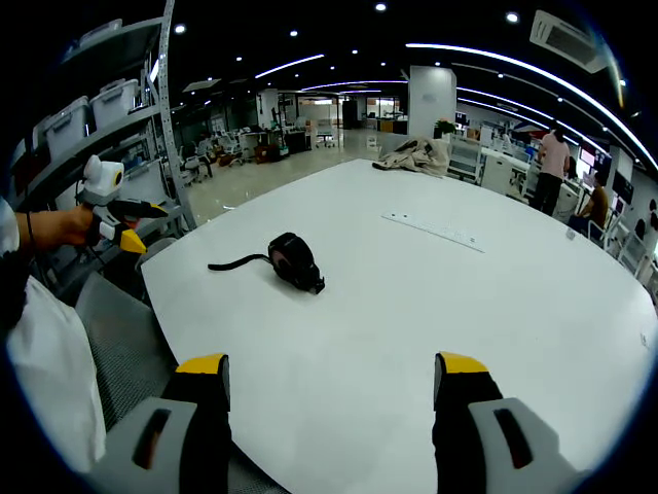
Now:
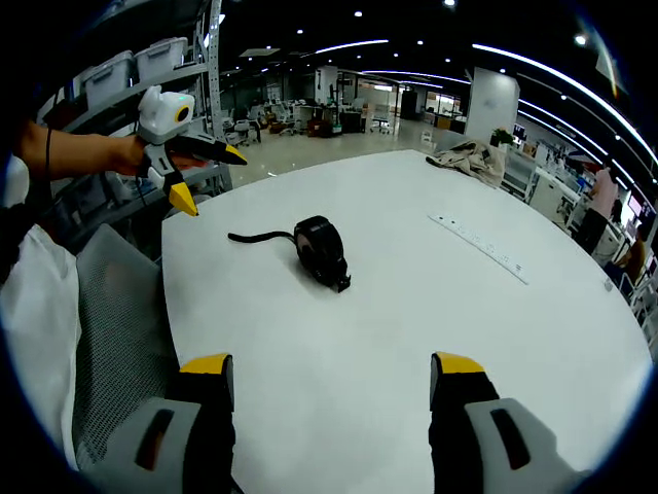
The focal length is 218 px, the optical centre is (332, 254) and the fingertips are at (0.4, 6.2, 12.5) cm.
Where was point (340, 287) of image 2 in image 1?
[317, 288]
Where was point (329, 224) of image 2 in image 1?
[297, 238]
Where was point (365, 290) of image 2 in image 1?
[340, 291]
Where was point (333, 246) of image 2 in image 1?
[305, 256]
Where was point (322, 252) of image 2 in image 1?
[296, 262]
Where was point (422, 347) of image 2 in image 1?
[403, 334]
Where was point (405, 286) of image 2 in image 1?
[373, 279]
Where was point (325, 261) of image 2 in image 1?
[300, 270]
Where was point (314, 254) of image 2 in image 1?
[289, 266]
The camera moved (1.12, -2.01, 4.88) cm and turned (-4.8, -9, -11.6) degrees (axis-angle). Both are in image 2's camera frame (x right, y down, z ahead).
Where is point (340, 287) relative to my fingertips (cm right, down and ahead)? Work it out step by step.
In image 1: (317, 288)
Lens distortion: too large to triangulate
Depth ≈ 31.4 cm
Right of the camera = (x − centre x) × depth / focal length = (340 − 332) × 31.4 / 218 = 1.2 cm
Down from the camera = (y − centre y) × depth / focal length = (287 − 254) × 31.4 / 218 = 4.8 cm
From the fingertips = (right, down, depth) − fingertips = (1.2, 4.8, 31.4) − (0.4, 6.2, 12.5) = (0.8, -1.4, 18.9) cm
Would the fingertips close on that exact spot? no
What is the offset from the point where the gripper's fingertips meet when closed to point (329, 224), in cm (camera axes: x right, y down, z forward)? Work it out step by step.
In image 1: (297, 238)
Lens distortion: small
Without the rotation = (297, 238) rotated by (4.8, 9, 11.6) degrees = (337, 217)
Parallax in x = 337 − 329 = 8 px, too small to triangulate
Depth ≈ 30.4 cm
Right of the camera = (x − centre x) × depth / focal length = (329 − 332) × 30.4 / 218 = -0.4 cm
Down from the camera = (y − centre y) × depth / focal length = (224 − 254) × 30.4 / 218 = -4.2 cm
From the fingertips = (right, down, depth) − fingertips = (-0.4, -4.2, 30.4) − (0.4, 6.2, 12.5) = (-0.8, -10.4, 17.9) cm
Would the fingertips close on that exact spot? no
